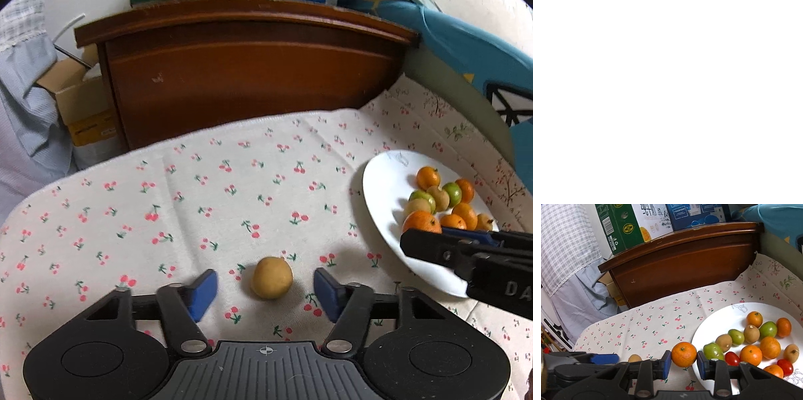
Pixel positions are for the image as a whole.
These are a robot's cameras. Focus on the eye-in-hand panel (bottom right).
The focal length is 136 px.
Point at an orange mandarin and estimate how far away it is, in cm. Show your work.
Position in the image: (683, 354)
Endpoints: (683, 341), (683, 367)
Apparent size = 367 - 341 = 26 px
True size: about 2.8 cm
Distance = focal length * true size / apparent size = 136 * 2.8 / 26 = 14.6 cm
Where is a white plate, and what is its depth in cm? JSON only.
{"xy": [739, 312], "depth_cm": 25.3}
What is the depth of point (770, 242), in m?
0.24
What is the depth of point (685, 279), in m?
0.38
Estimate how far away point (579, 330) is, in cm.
55.3
